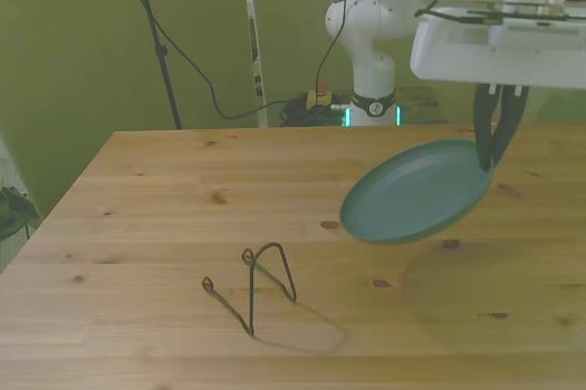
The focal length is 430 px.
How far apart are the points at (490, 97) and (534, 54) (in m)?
0.058
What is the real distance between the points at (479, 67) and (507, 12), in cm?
5.6
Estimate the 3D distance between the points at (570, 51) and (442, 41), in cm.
12.8
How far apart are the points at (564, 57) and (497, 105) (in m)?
0.076
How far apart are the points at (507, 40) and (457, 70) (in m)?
0.055
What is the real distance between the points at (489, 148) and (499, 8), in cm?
14.7
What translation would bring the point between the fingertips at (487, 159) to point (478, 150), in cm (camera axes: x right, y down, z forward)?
-1.1, -1.0, -0.2
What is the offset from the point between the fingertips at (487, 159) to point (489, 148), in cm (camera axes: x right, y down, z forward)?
-0.4, -1.2, -1.6
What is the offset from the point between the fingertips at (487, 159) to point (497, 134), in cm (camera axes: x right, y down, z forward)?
0.3, -2.8, -1.8
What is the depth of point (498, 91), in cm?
45.8
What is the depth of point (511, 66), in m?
0.442
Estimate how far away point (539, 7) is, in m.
0.412
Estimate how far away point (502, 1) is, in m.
0.423
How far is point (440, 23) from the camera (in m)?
0.431
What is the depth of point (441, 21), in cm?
43.0
